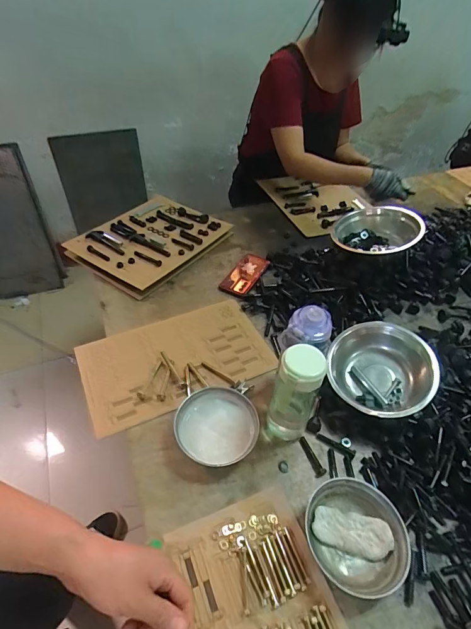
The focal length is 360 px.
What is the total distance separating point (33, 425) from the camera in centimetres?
148.8

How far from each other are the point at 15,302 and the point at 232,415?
1.738m

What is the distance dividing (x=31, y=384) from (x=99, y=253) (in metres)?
0.921

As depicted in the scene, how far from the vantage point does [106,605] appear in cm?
33.7

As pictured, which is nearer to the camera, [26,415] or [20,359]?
[26,415]

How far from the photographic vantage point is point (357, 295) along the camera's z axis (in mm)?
906

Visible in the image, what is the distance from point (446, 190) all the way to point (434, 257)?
0.839 m

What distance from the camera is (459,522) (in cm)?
57.9

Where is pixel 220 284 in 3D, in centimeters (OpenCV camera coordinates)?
(-4.0, -8.0, 96.7)

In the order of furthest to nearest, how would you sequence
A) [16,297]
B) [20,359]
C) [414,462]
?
[16,297] > [20,359] > [414,462]

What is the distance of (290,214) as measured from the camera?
1267 millimetres

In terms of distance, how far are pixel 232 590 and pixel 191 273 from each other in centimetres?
71.3

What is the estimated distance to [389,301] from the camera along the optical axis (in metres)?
0.954

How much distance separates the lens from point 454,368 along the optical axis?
753 mm

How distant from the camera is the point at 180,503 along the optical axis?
586mm

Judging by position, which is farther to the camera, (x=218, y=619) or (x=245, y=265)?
(x=245, y=265)

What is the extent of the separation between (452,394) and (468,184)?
1345 millimetres

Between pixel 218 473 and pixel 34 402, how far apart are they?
1236mm

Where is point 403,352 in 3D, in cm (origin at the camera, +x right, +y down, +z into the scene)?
(33.4, 7.6, 71.6)

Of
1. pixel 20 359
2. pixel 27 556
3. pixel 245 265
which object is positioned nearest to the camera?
pixel 27 556

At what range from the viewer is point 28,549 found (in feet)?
1.079

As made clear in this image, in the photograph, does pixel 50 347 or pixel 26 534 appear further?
pixel 50 347

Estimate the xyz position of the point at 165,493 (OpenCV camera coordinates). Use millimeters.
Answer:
(-117, 296, 597)
